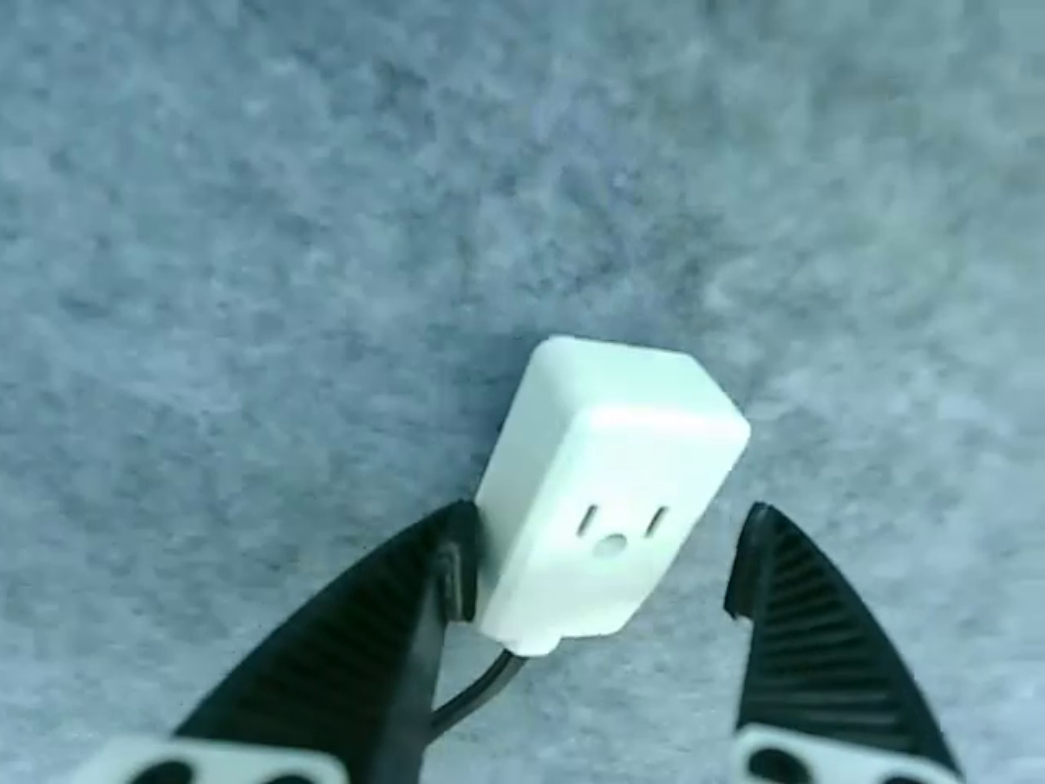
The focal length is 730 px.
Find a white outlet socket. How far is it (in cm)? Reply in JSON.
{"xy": [608, 481], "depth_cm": 10.1}
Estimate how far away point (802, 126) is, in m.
0.101
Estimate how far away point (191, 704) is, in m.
0.156
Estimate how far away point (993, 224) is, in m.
0.109
